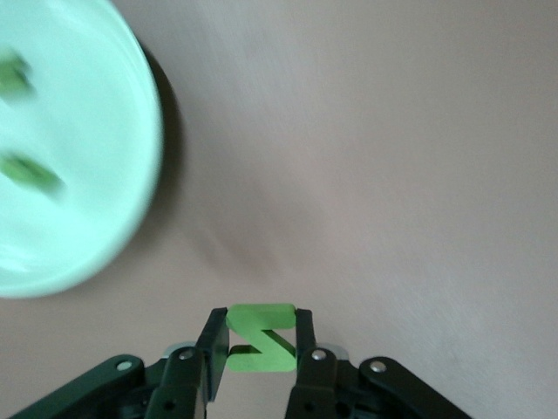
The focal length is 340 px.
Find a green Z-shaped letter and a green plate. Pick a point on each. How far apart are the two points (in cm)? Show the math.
Green Z-shaped letter: at (270, 353), depth ≈ 14.8 cm
Green plate: at (82, 131), depth ≈ 21.9 cm
Offset in the image plane ≈ 17.0 cm
Depth offset = 21.9 - 14.8 = 7.1 cm
Straight-line distance = √(offset in the image plane² + depth offset²) = √(17.0² + 7.1²) = 18.4 cm
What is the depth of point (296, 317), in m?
0.15
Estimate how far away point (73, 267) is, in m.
0.21
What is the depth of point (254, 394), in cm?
22.8
